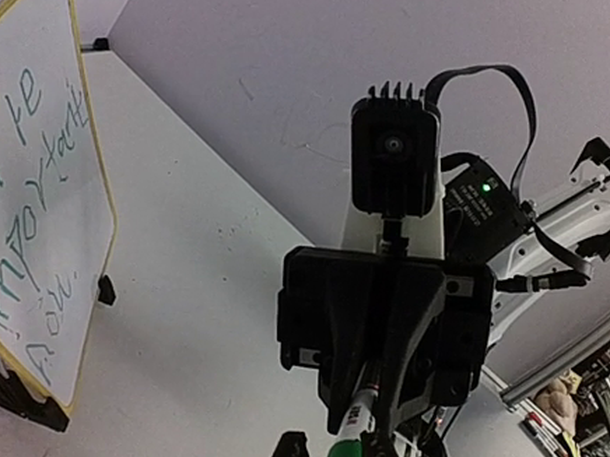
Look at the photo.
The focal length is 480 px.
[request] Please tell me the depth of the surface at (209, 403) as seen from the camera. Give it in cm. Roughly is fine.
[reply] 47
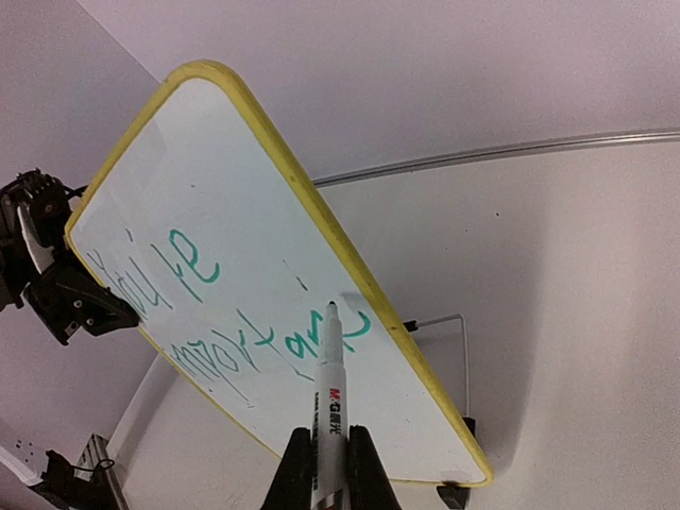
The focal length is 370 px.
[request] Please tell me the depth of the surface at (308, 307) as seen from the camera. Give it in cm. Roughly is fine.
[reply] 16
